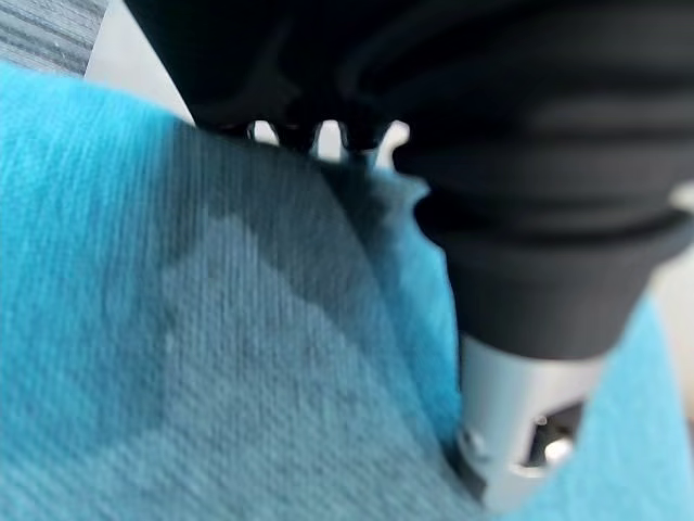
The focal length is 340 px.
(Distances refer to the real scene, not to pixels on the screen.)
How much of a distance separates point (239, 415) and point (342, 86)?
0.075 m

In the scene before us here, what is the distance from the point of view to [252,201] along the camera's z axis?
10.6 centimetres

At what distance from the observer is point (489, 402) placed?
68 mm

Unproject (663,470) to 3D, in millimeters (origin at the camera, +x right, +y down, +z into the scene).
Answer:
(97, 60, 107)

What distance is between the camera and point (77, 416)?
2.77 inches

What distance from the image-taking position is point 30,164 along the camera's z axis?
90 mm

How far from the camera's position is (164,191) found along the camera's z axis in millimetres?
100

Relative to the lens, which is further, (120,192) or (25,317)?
(120,192)

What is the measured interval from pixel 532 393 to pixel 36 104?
0.488 feet

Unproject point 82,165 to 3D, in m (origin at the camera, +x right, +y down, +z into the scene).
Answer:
(-0.076, -0.033, 0.095)

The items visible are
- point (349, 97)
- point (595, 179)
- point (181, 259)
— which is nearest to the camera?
point (595, 179)

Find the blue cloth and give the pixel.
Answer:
(164, 327)

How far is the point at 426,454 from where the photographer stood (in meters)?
0.085

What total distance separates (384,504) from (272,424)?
0.103 ft

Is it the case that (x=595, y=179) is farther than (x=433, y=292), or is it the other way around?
(x=433, y=292)

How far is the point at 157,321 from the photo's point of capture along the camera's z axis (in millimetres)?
84

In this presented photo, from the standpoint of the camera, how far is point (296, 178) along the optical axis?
0.114 metres

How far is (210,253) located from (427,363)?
2.70 inches
